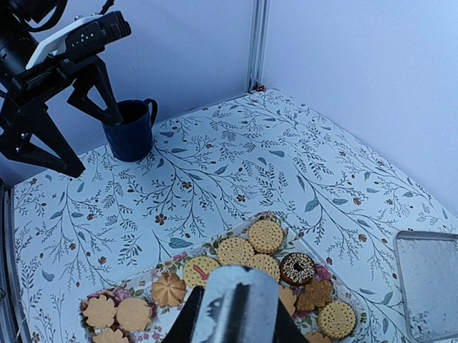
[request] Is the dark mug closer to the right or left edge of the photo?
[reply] left
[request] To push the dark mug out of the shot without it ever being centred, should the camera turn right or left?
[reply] right
